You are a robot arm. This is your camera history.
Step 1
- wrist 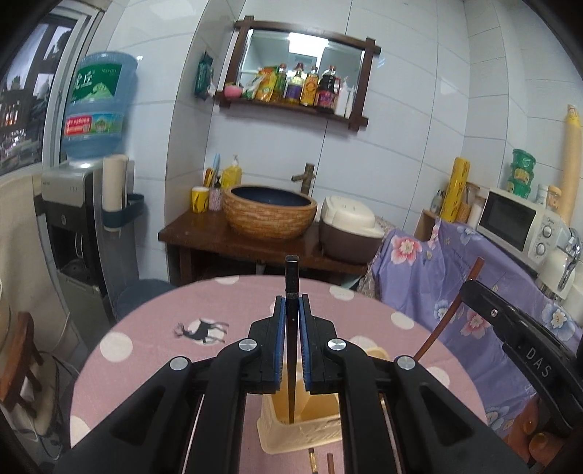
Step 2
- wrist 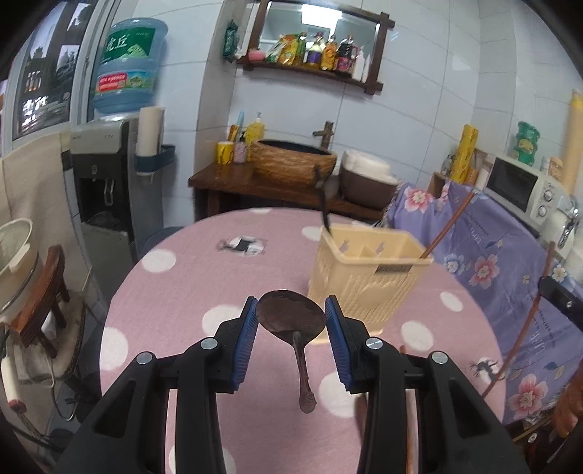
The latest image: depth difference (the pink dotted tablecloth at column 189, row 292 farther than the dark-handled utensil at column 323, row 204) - 79 millimeters.
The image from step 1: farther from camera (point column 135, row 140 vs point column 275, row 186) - Point column 275, row 186.
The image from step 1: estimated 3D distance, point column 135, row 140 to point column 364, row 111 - 1083 millimeters.
